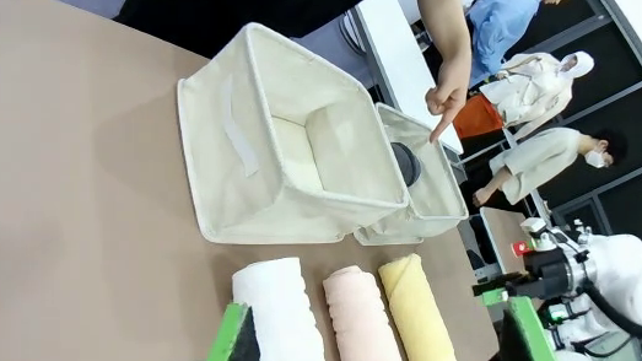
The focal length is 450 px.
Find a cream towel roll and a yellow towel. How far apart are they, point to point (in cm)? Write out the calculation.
Cream towel roll: pixel (370, 354), depth ≈ 54.2 cm
Yellow towel: pixel (408, 292), depth ≈ 71.0 cm
Offset in the image plane ≈ 7.4 cm
Depth offset = 71.0 - 54.2 = 16.8 cm
Total distance = √(offset in the image plane² + depth offset²) = √(7.4² + 16.8²) = 18.4 cm
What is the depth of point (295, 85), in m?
0.614
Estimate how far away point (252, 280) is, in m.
0.429
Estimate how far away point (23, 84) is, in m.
0.324
